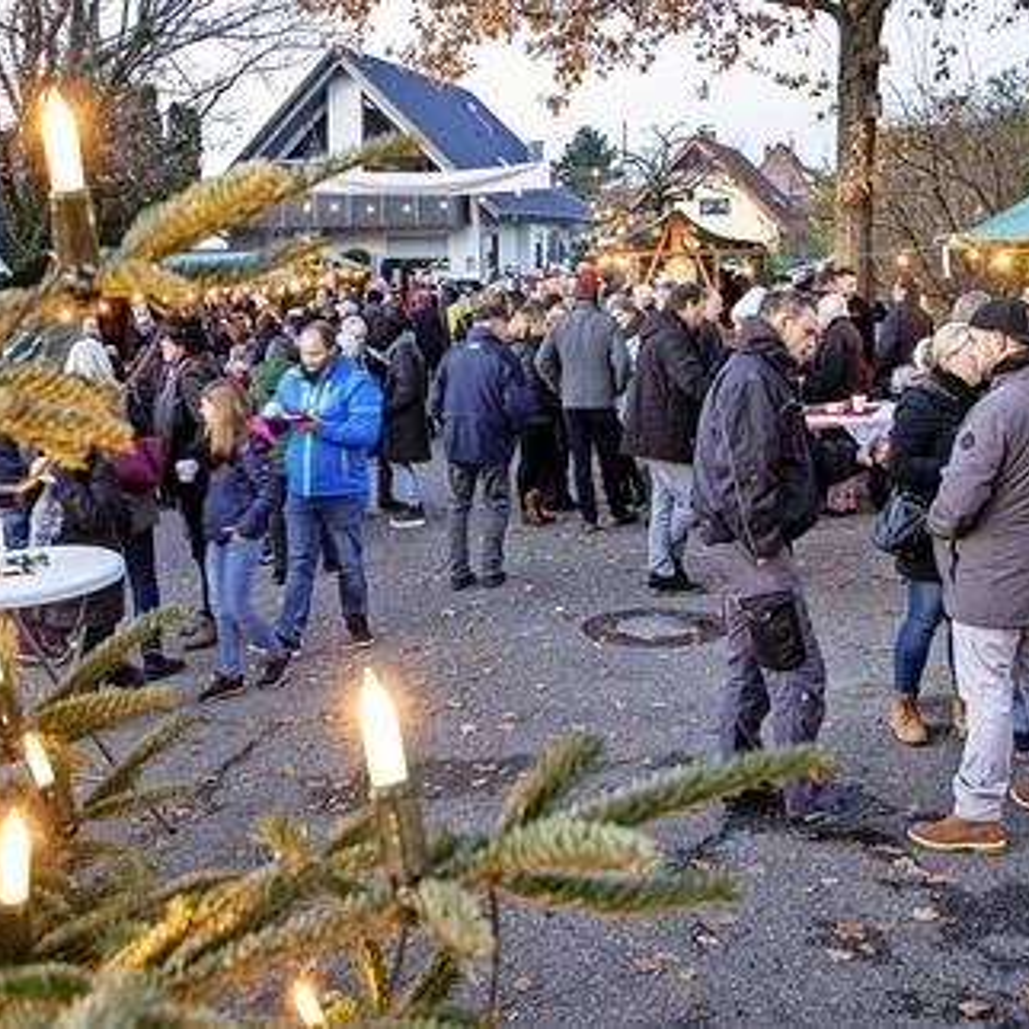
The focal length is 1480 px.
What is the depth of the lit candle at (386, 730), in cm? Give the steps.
Endpoints: (370, 668), (391, 787)
Real size: about 9.9 cm
Size in the image = sqrt((391 - 370)^2 + (787 - 668)^2) = 121 px
Depth = focal length * real size / size in the image = 1480 * 9.9 / 121 = 121.1 cm
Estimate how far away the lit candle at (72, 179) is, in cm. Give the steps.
Endpoints: (54, 89), (77, 267)
Real size: about 15.0 cm
Size in the image = sqrt((77 - 54)^2 + (267 - 89)^2) = 179 px
Depth = focal length * real size / size in the image = 1480 * 15.0 / 179 = 124.0 cm
